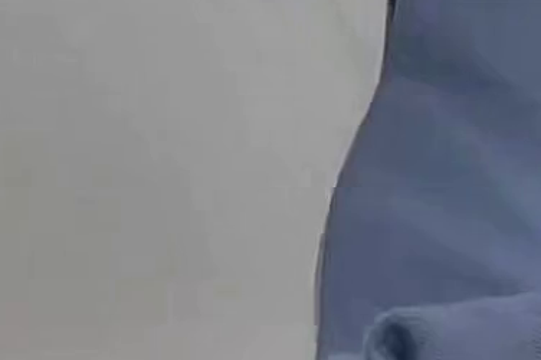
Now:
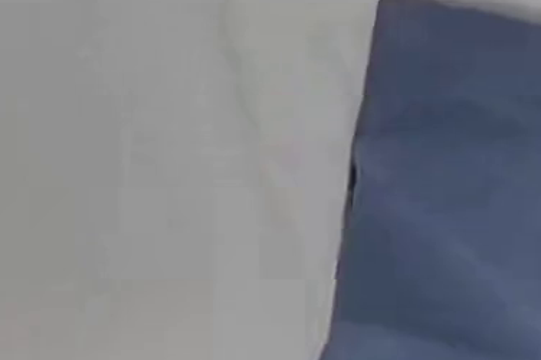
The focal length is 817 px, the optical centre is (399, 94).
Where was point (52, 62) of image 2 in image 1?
out of view
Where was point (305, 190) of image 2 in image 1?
[355, 9]
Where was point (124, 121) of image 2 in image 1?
out of view
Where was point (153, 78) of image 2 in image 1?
out of view
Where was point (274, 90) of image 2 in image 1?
out of view
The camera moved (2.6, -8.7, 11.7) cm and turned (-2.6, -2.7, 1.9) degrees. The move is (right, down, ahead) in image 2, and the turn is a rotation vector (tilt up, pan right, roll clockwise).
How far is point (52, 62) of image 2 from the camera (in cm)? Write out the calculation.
In image 1: out of view, so can't triangulate
Depth by eye: about 29.2 cm
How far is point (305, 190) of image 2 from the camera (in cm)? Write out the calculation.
In image 1: (355, 9)
Lens distortion: small
Without the rotation = (355, 9) rotated by (2.6, 2.7, -1.9) degrees = (390, -28)
Disparity in y = -28 - 190 = -218 px
Pixels from centre = -28 - 94 = -122 px
Depth = (focal length * move down - pixels from centre * move ahead) / disparity = (817 * (-8.7) - (-122) * 11.7) / (-218) = (-7107.9 - (-1427.4)) / (-218) = -5680.5 / (-218) = 26.1 cm
